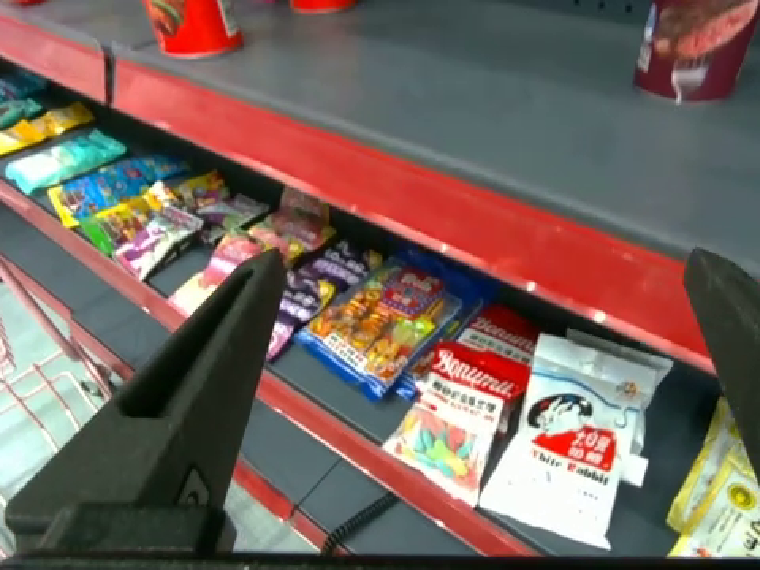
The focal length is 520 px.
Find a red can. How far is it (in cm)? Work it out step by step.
Position in the image: (195, 24)
Edges: (154, 28), (239, 28)
Size in pixels = 239 - 154 = 85 px
Real size ≈ 6.3 cm
Depth = focal length * real size / size in pixels = 520 * 6.3 / 85 = 38.5 cm
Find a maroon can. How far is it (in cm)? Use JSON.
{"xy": [699, 30], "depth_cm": 31.3}
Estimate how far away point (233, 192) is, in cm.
105.4
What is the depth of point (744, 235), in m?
0.24
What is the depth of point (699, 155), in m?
0.30
